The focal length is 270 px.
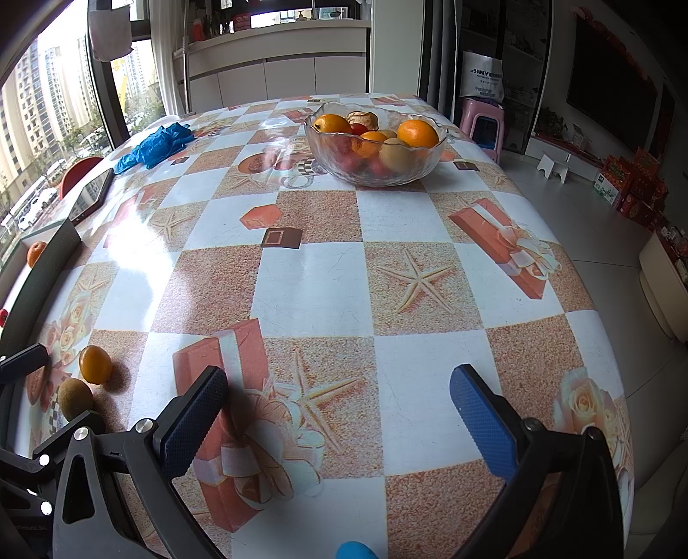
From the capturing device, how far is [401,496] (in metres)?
0.082

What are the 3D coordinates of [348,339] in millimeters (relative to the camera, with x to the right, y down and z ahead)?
(6, 22, 126)

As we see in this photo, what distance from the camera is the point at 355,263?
15.5 centimetres

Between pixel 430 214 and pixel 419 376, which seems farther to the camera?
pixel 430 214

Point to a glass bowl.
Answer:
(375, 144)

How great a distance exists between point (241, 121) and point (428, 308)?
439 millimetres

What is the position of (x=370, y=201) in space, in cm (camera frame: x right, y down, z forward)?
(2.6, -7.2, 19.6)

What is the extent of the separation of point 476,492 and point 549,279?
144mm

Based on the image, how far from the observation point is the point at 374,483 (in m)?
0.086

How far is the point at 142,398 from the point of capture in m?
0.102

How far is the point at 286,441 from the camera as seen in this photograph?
9.7 cm

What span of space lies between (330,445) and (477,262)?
138 mm

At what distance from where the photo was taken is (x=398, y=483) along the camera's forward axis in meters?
0.085

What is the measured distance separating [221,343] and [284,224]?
9.5 centimetres

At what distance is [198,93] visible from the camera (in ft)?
3.509

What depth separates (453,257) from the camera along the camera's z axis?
158 millimetres

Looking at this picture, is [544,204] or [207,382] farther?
[544,204]

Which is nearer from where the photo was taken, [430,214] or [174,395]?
[174,395]
